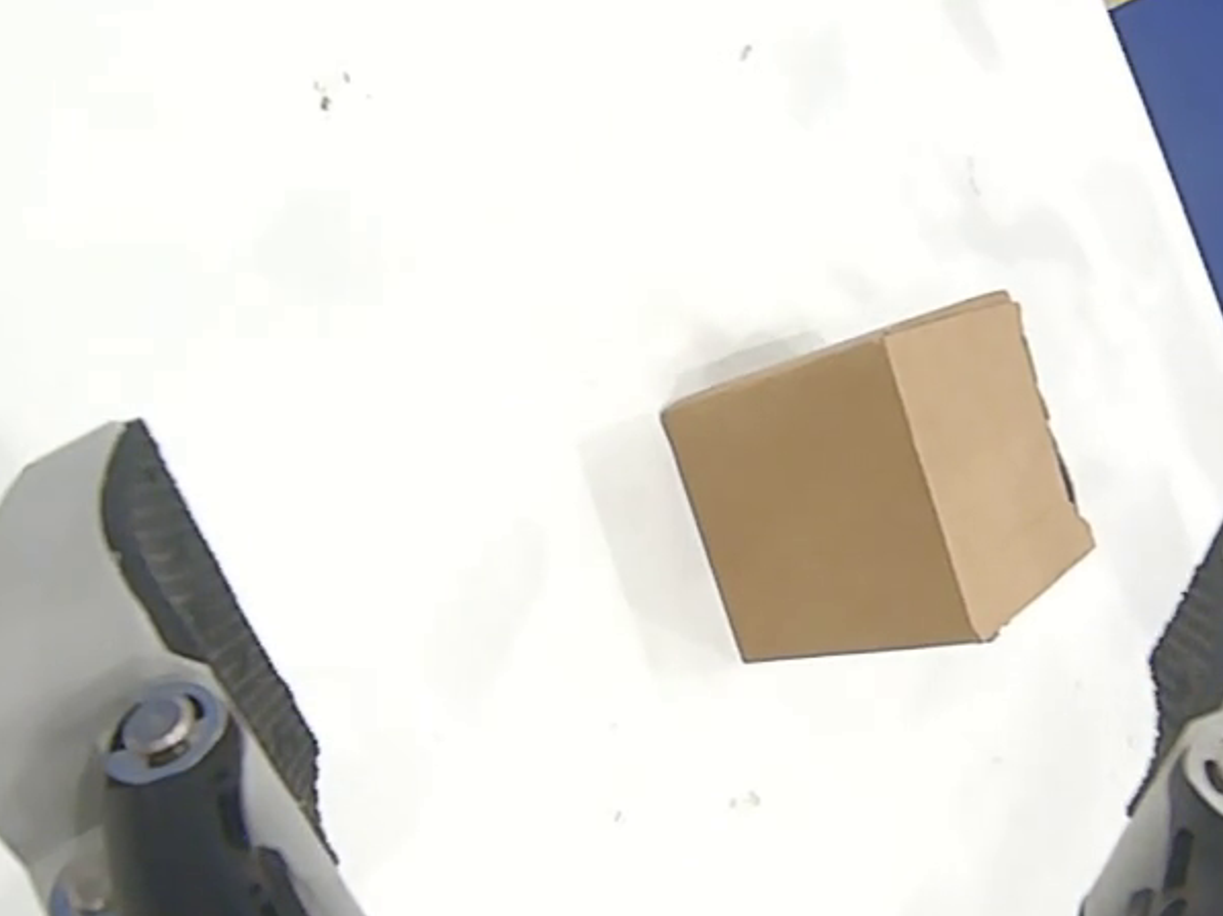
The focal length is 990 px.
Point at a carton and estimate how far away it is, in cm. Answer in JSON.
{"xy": [867, 507], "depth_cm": 26.5}
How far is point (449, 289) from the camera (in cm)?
25.0
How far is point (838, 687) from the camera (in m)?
0.327
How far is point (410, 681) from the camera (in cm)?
22.1
